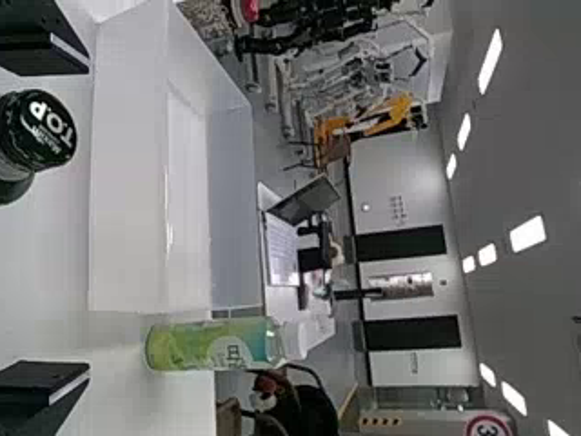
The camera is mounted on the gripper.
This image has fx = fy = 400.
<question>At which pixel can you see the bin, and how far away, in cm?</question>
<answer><128, 182>, 37.9 centimetres</answer>
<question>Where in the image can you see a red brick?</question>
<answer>not visible</answer>
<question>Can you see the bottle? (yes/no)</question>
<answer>yes</answer>
